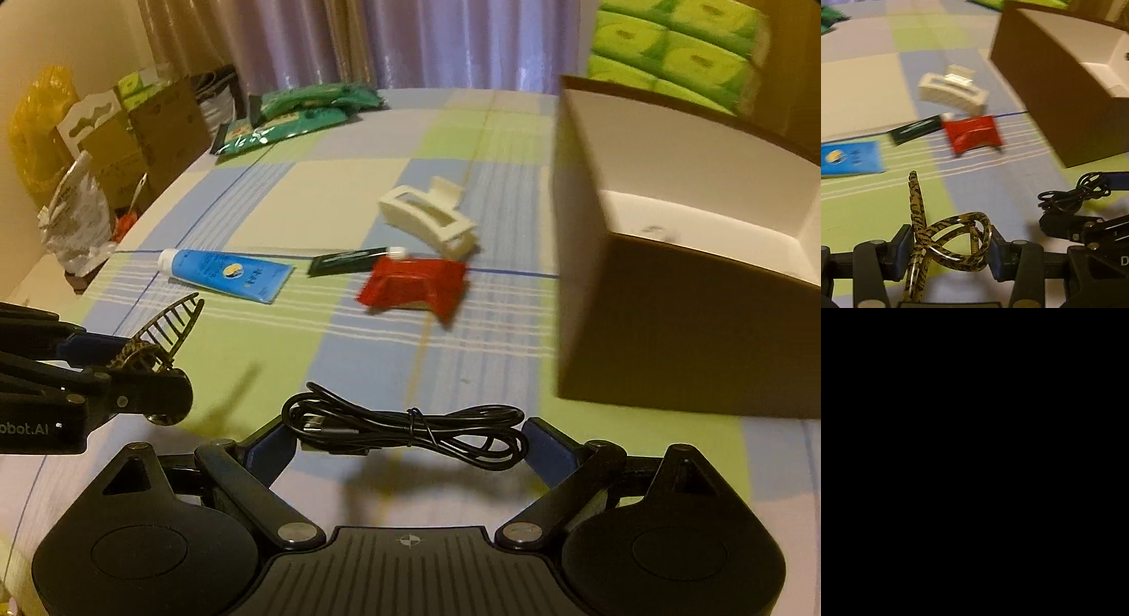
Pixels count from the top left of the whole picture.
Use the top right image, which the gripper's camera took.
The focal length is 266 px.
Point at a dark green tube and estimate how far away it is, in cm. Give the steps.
Location: (916, 128)
Edge pixels: (892, 138), (951, 116)
Size in pixels = sqrt((951 - 892)**2 + (138 - 116)**2) = 63 px
Physical size ~ 7.7 cm
Distance = focal length * physical size / size in pixels = 266 * 7.7 / 63 = 32.5 cm
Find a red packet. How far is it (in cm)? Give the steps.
Location: (974, 134)
Edge pixels: (948, 139), (997, 129)
Size in pixels = sqrt((997 - 948)**2 + (139 - 129)**2) = 50 px
Physical size ~ 5.8 cm
Distance = focal length * physical size / size in pixels = 266 * 5.8 / 50 = 30.9 cm
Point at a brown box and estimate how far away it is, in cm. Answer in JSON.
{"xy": [1090, 96], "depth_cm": 24.9}
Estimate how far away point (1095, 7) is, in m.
0.786
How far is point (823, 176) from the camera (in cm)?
25.4
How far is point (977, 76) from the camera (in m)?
0.401
